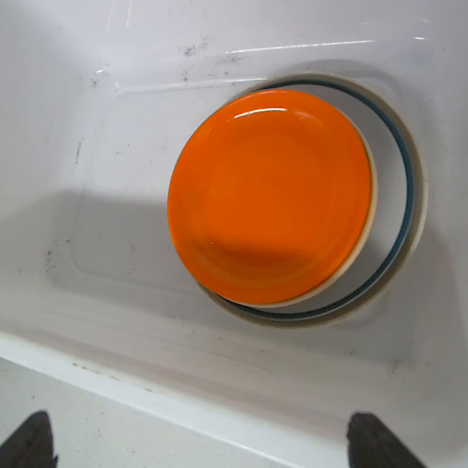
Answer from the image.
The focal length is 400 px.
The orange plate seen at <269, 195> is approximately 0.154 meters in width.
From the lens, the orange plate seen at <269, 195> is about 0.296 meters away.
